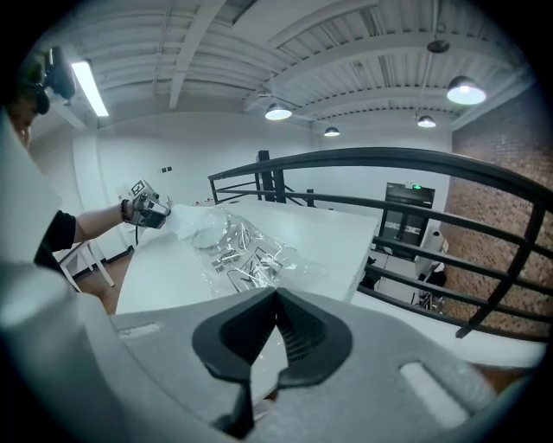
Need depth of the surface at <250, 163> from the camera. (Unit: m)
approx. 3.669m
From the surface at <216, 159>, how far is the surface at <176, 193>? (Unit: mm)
approx. 1304mm
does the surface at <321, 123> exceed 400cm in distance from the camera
yes
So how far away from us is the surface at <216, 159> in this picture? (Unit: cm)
approx. 302.5cm
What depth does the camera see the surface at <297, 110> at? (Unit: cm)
approx. 387.4cm
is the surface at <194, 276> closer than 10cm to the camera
no
